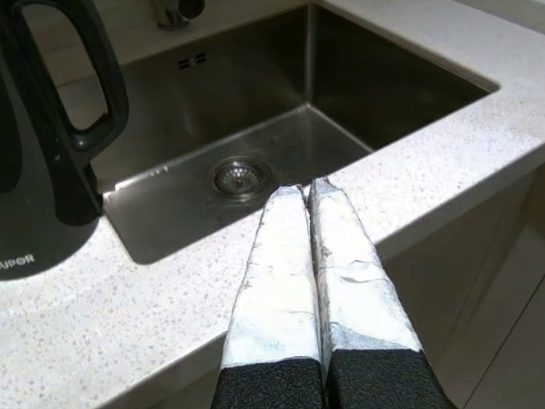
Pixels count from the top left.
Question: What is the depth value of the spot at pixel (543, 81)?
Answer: 60.1 centimetres

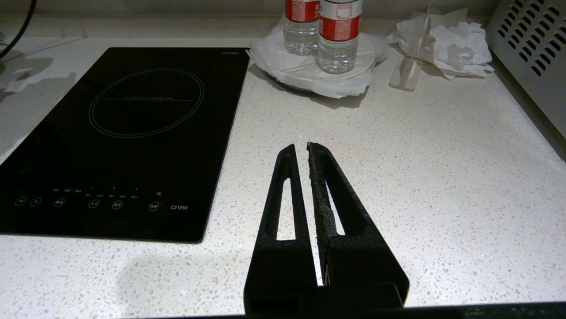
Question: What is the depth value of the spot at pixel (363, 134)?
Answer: 42.5 centimetres

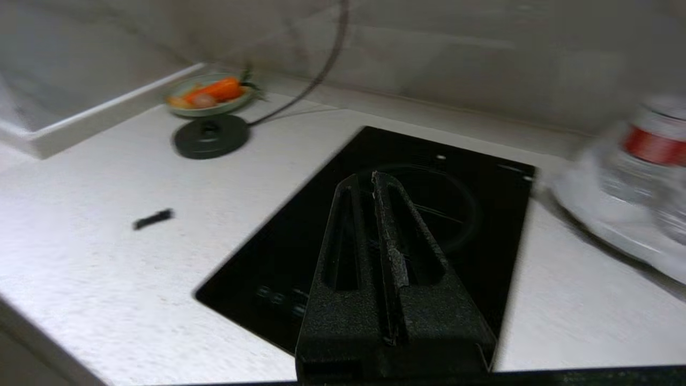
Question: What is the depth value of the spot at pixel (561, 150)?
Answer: 56.7 centimetres

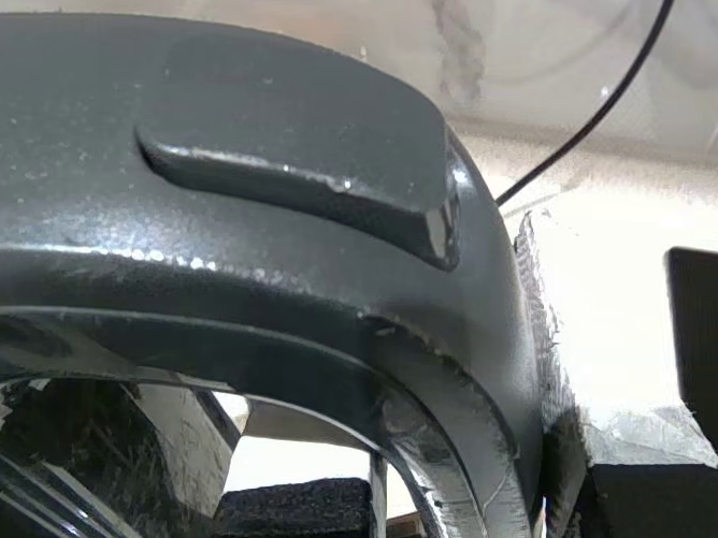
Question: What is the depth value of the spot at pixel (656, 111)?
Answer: 54.1 centimetres

